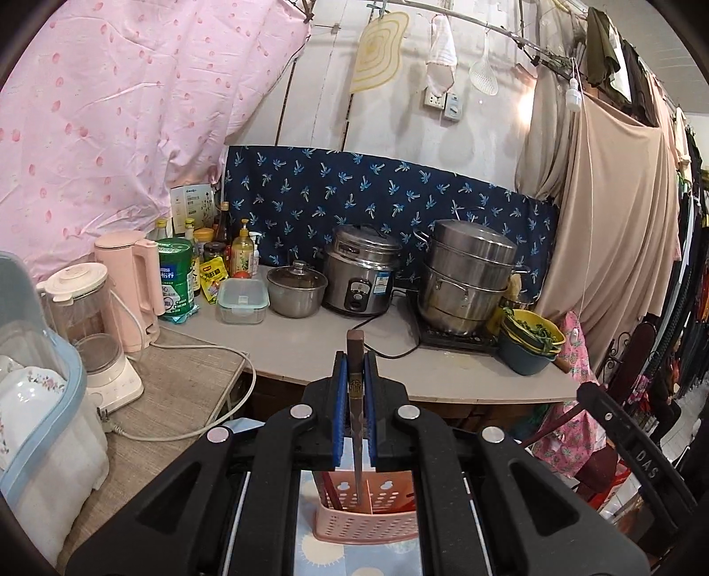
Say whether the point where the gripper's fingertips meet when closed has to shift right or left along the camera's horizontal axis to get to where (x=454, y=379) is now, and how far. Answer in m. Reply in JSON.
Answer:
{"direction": "right", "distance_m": 0.263}

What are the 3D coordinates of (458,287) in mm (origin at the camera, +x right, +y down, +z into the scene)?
(287, 0, 724)

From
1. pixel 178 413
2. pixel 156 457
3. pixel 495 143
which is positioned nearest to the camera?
pixel 156 457

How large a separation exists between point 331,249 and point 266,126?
2.177ft

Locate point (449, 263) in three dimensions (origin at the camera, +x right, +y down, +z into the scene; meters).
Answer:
(0.266, -0.066, 0.736)

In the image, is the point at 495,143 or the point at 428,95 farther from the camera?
the point at 495,143

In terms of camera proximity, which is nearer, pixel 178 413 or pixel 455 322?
pixel 178 413

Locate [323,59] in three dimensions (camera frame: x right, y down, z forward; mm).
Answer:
(-140, -985, 868)

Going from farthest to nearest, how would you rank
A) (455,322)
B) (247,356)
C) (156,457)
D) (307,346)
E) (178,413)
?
(455,322) > (307,346) > (247,356) > (178,413) > (156,457)

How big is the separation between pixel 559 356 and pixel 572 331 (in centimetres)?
11.4

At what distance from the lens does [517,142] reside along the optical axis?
3.240ft

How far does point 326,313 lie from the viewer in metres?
0.867

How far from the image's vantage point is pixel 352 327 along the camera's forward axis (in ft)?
2.706

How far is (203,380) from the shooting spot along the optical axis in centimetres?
45.0

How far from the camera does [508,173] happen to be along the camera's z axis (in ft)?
3.428

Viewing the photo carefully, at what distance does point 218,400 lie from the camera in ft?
1.373

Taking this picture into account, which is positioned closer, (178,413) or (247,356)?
(178,413)

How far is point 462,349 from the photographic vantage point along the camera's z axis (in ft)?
2.620

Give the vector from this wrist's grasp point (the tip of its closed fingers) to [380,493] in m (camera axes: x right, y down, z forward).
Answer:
(0.036, 0.257, 0.173)

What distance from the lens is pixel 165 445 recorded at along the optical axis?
292 millimetres

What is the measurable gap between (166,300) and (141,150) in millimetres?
405

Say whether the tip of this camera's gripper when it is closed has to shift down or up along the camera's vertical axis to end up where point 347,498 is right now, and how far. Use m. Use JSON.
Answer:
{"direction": "down", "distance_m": 0.262}

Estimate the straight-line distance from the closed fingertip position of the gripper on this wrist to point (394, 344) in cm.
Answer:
67.4

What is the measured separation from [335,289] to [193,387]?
52.2cm

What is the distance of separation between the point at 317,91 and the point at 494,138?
0.808m

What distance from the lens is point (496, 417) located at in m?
0.782

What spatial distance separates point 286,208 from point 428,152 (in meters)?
0.640
